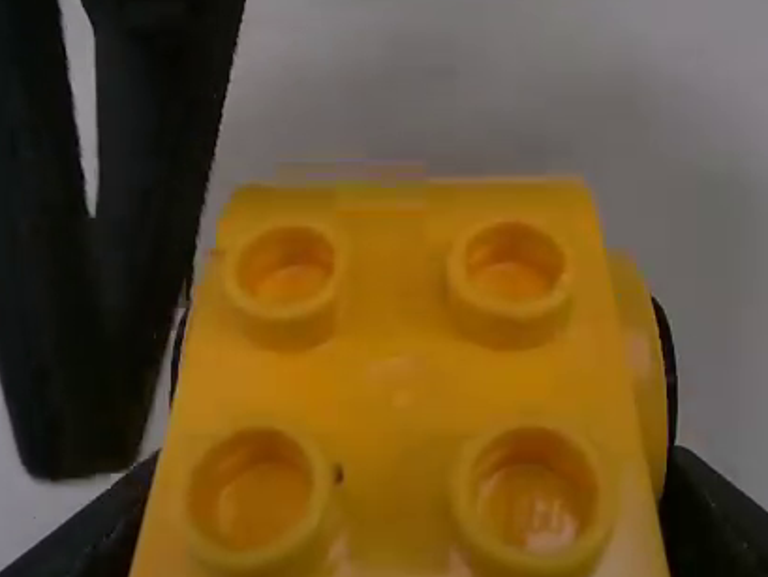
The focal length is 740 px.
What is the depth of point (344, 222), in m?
0.064
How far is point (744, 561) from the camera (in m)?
0.065
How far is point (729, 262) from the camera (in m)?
0.130
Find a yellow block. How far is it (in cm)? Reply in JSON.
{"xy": [410, 476], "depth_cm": 4.9}
